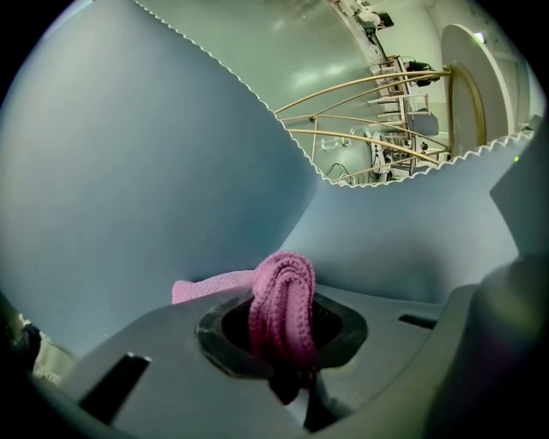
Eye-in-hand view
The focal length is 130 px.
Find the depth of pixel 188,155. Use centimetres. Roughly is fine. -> Close to 7 cm.
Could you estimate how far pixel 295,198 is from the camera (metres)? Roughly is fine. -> That's 0.12 m.
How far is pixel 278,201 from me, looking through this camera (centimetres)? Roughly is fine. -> 12 cm or so.
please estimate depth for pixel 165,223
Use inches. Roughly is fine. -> The camera is 3 in from pixel 165,223.
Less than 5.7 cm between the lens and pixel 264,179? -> No
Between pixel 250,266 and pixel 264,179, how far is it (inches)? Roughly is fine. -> It's about 3 in.
